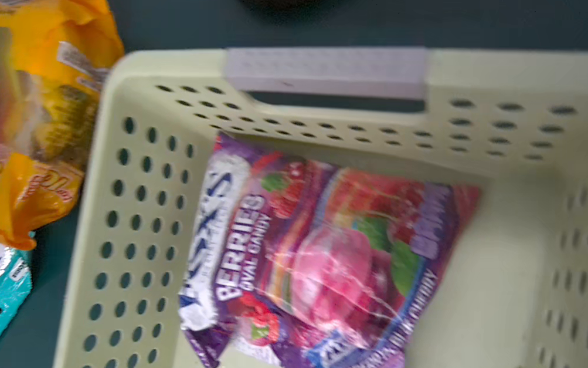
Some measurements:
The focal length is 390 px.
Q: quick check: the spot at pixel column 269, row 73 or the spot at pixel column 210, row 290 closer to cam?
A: the spot at pixel column 269, row 73
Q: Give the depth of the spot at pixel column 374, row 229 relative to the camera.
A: approximately 0.181 metres
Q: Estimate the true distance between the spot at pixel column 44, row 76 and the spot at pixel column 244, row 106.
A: approximately 0.152 metres
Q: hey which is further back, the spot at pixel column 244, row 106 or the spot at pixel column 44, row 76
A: the spot at pixel column 44, row 76
